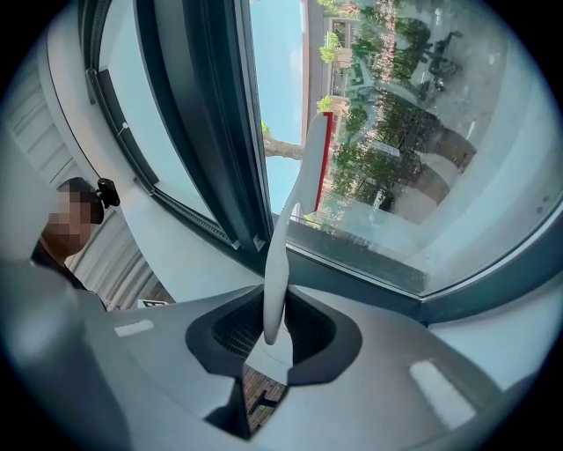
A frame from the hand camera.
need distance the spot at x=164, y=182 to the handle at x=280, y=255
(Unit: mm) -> Around 976 mm, point to point.
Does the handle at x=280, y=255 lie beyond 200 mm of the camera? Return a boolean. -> False
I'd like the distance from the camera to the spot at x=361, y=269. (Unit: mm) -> About 367 mm.
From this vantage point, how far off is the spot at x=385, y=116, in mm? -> 114 mm or so.
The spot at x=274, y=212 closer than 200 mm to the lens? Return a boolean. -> False
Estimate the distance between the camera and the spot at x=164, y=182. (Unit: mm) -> I'd say 664 mm.
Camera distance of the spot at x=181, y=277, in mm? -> 419 mm, roughly.
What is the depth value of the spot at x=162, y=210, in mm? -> Around 647 mm.
